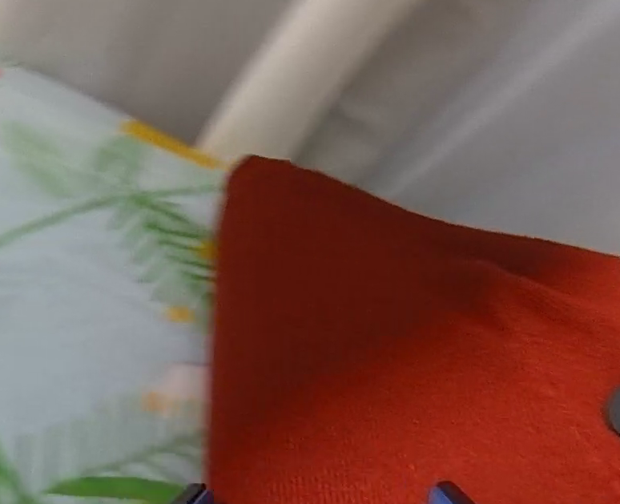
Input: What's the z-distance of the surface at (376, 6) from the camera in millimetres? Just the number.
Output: 308
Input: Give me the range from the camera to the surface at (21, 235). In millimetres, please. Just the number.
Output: 244
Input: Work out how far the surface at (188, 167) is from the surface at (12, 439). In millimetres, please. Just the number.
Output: 186
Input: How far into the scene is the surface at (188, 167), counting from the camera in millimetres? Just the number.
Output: 327
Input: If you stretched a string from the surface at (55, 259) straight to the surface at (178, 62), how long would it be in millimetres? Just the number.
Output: 172
